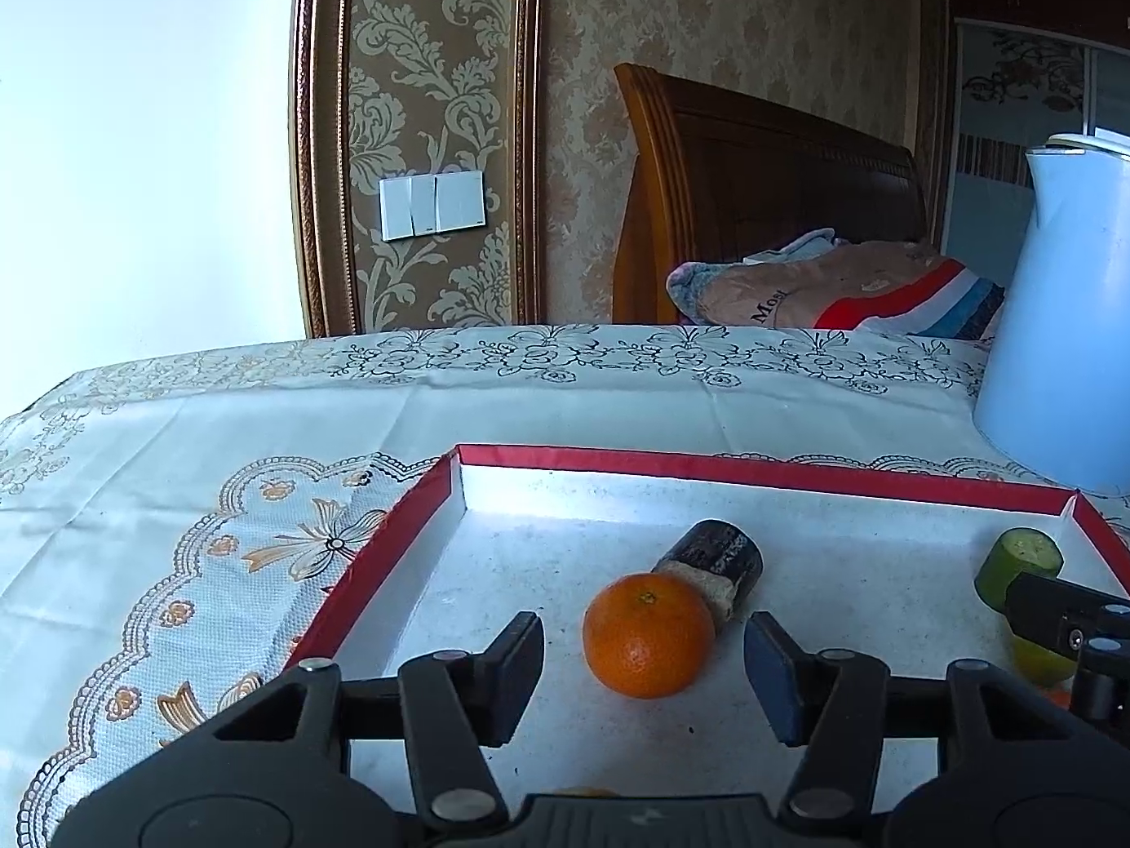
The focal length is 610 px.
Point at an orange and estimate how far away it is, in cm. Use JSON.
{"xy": [649, 634], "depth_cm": 18.3}
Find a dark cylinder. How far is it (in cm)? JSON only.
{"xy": [716, 559], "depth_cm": 21.2}
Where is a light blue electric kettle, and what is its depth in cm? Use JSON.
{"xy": [1096, 319], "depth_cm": 30.1}
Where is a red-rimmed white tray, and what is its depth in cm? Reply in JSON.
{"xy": [732, 469], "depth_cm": 27.1}
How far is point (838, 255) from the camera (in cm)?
135.5
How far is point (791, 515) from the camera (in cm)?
27.5
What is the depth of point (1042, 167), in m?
0.294
